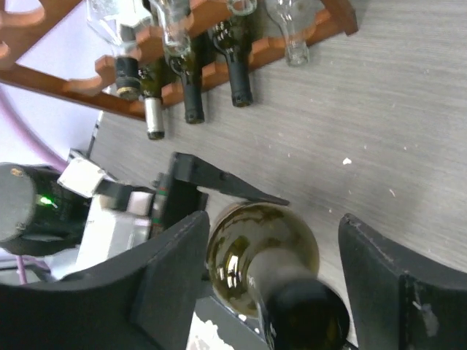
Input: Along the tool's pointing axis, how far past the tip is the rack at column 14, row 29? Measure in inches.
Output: 10.2 in ahead.
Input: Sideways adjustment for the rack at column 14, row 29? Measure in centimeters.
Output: For the rack at column 14, row 29: 28.0 cm to the left.
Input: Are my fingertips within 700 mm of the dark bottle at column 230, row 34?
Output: Yep.
